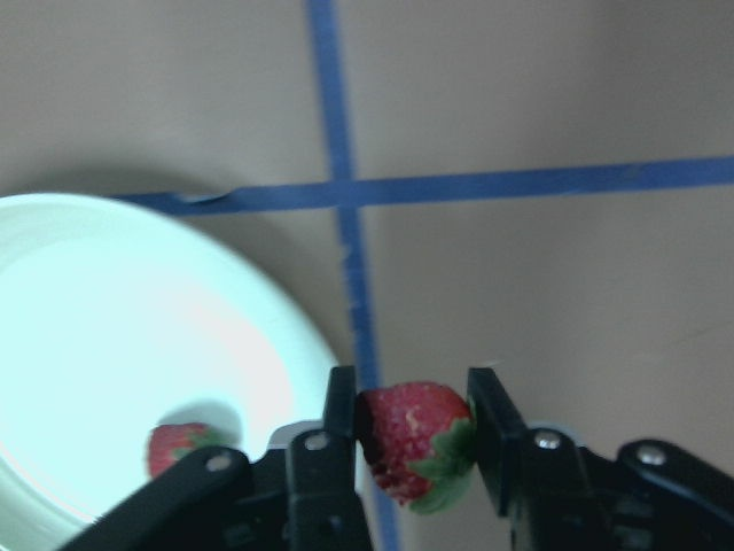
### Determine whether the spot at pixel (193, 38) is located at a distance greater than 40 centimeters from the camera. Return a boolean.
False

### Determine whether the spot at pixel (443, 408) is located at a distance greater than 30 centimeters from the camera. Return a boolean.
False

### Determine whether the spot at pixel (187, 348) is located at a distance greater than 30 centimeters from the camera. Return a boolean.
False

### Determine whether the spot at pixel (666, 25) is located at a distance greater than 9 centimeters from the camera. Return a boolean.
True

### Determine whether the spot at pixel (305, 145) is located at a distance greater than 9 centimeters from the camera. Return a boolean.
True

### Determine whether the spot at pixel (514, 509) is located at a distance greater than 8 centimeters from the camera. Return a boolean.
True

